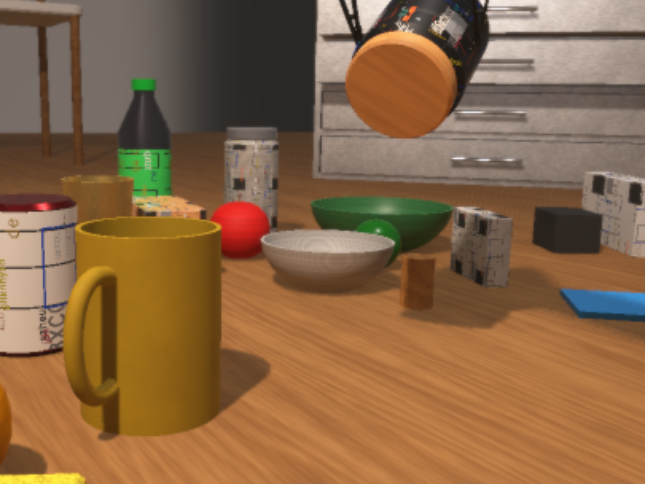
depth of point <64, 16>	2.18 m.
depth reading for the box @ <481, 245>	0.80 m.
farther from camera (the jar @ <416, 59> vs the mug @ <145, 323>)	The jar.
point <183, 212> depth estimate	0.75 m.
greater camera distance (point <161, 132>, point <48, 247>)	Point <161, 132>.
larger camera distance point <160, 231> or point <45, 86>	Point <45, 86>.
